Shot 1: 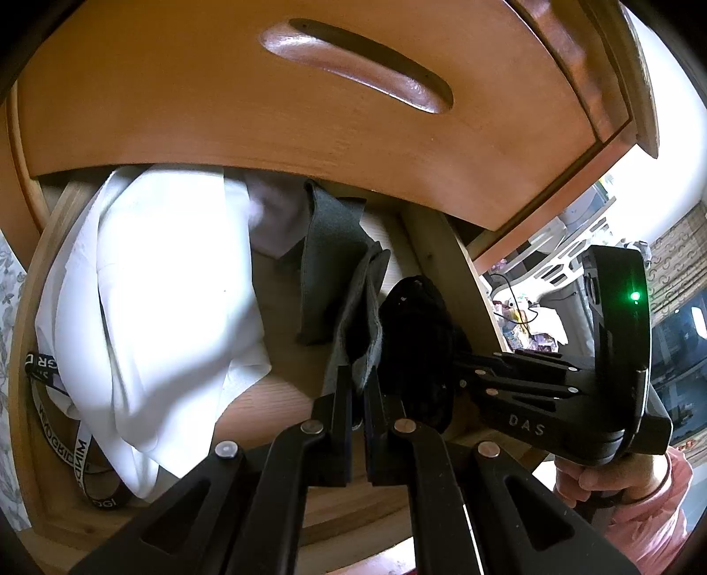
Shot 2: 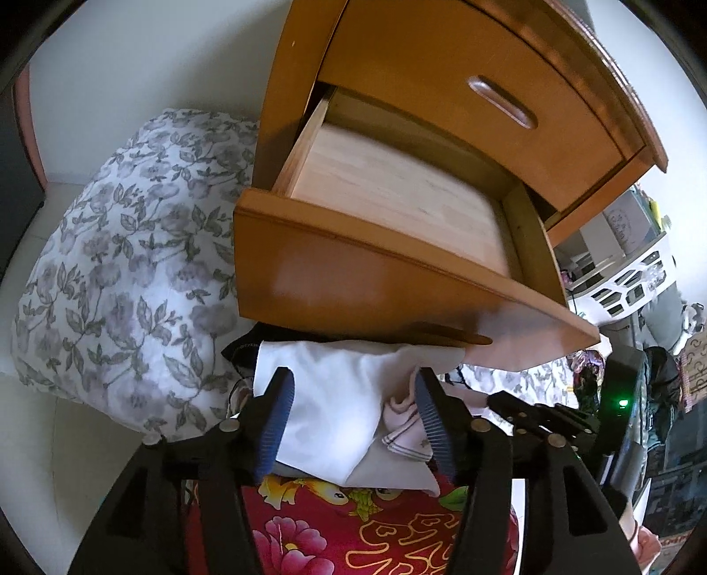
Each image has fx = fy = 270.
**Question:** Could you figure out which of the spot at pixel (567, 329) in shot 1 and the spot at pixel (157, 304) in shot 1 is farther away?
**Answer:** the spot at pixel (567, 329) in shot 1

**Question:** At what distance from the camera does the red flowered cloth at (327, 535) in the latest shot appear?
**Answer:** 14.9 cm

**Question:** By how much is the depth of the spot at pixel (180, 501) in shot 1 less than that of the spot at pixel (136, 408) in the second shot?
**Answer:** 20.6 cm

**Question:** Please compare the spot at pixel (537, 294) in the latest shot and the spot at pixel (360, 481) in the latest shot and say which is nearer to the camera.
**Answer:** the spot at pixel (537, 294) in the latest shot

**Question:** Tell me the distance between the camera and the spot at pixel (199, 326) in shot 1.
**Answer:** 11.8 cm

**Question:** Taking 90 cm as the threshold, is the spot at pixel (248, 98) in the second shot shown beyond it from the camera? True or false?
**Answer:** false

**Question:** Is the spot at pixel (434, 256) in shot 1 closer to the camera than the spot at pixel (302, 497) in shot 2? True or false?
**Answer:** false

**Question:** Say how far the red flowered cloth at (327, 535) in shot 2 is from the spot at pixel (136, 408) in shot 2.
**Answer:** 28.5 cm

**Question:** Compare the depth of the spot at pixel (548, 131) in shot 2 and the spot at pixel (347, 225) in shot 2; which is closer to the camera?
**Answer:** the spot at pixel (347, 225) in shot 2

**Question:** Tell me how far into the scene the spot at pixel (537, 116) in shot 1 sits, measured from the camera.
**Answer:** 11.0 cm

